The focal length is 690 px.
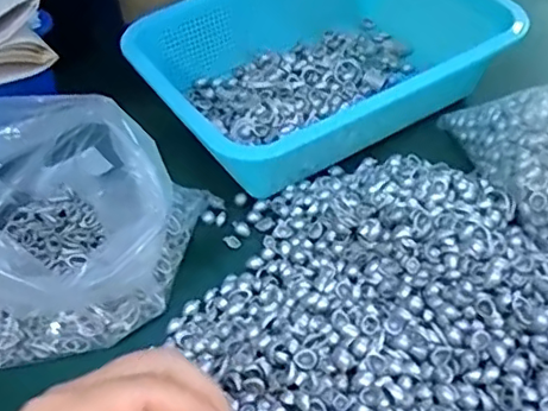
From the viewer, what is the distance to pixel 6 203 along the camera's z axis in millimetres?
488

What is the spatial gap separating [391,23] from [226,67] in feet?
0.494

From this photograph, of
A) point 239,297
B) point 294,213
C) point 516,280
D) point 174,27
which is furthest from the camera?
point 174,27

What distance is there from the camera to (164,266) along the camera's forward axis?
44.6cm

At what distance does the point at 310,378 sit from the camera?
0.353 m

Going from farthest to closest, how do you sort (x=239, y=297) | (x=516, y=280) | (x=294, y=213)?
(x=294, y=213), (x=239, y=297), (x=516, y=280)

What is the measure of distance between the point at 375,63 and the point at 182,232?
233 millimetres

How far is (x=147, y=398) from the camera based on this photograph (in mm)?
233

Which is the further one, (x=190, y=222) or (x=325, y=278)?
(x=190, y=222)

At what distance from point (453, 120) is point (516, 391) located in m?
0.229

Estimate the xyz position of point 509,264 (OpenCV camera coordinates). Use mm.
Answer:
(133, 33, 395)

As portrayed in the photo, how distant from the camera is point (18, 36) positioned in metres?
0.471

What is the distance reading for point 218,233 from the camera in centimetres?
48.0

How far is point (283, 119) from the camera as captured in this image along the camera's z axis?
0.539m

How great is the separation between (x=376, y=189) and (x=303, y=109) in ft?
0.393

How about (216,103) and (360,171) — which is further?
(216,103)

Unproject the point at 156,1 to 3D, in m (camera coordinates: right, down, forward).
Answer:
(-0.096, -0.167, 0.558)

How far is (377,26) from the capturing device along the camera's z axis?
24.27 inches

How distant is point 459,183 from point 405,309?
0.346 feet

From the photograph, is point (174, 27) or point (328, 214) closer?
point (328, 214)

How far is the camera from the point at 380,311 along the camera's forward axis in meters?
0.392

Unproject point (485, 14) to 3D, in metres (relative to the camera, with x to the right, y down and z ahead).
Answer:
(0.161, -0.145, 0.531)
